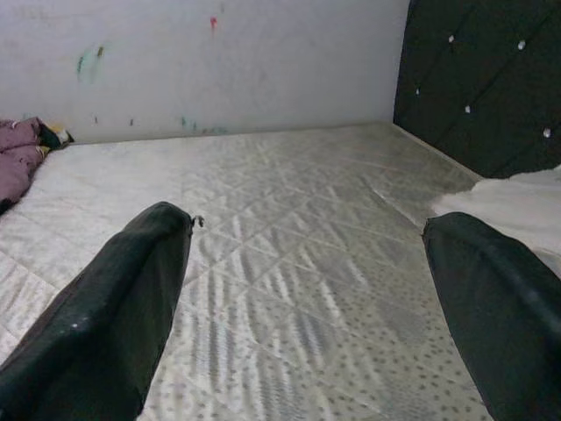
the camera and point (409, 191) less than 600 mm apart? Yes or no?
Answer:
No.
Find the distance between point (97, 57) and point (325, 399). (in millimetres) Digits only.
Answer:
1220
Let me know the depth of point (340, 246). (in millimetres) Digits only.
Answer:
735
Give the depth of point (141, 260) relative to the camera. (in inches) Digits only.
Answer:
2.8
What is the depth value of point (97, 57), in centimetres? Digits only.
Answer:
117.1
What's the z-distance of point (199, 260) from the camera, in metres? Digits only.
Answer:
0.692
